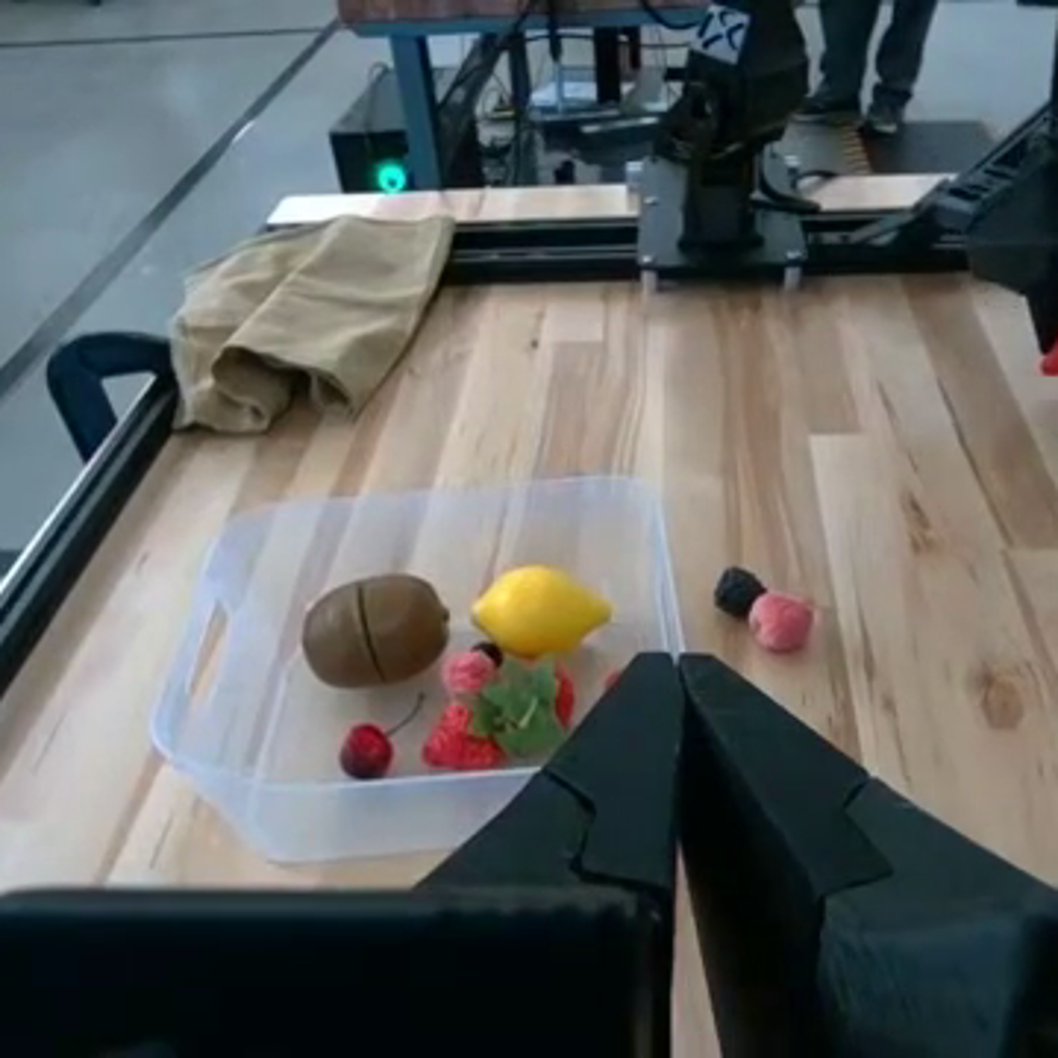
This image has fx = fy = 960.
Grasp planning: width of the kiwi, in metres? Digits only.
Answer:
0.065
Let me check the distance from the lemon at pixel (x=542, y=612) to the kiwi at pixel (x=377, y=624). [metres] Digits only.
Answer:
0.074
